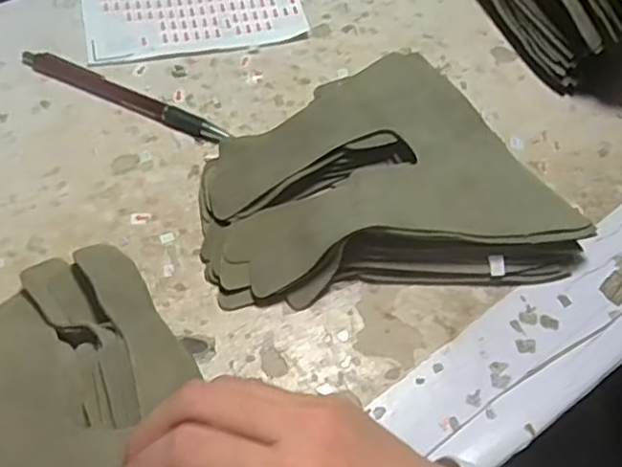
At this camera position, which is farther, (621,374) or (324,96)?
(621,374)

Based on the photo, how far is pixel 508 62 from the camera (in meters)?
0.46

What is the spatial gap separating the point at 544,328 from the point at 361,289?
0.10 m

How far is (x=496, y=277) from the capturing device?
364mm

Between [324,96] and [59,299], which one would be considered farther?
[324,96]

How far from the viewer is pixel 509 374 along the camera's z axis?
34.8cm

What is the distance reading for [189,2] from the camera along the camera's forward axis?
0.46 meters

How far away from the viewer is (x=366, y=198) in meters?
0.35

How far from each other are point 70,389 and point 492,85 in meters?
0.32

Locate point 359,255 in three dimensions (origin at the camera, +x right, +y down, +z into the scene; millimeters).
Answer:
(26, 12, 355)

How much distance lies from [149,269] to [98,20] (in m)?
0.19

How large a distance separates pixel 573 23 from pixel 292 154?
0.19m

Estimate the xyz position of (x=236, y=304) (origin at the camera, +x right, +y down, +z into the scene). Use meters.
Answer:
(-0.040, 0.038, 0.355)

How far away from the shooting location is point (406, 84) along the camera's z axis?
395 mm

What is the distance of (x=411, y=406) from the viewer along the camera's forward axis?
0.34m

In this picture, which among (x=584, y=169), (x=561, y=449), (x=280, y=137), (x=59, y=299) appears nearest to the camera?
(x=59, y=299)

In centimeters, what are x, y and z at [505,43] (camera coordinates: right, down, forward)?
(13.5, -13.2, 46.1)

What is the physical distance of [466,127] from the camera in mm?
380

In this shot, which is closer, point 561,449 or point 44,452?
point 44,452

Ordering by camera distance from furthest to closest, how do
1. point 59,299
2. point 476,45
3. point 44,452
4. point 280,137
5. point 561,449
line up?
1. point 561,449
2. point 476,45
3. point 280,137
4. point 59,299
5. point 44,452

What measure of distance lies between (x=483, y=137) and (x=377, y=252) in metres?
0.09

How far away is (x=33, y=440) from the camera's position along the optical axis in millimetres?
256

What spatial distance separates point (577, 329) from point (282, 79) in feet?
0.77
